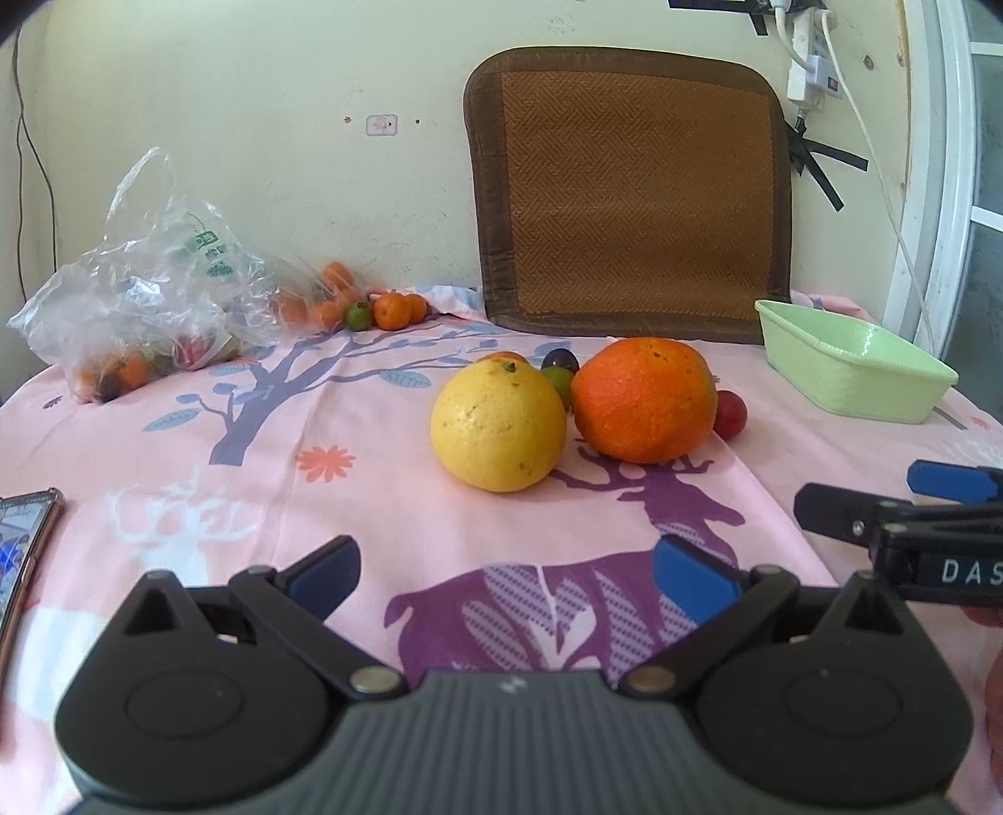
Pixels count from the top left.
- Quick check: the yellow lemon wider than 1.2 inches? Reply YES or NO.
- YES
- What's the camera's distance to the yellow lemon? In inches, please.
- Approximately 7.7 inches
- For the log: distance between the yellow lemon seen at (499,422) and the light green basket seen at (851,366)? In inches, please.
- Approximately 10.6 inches
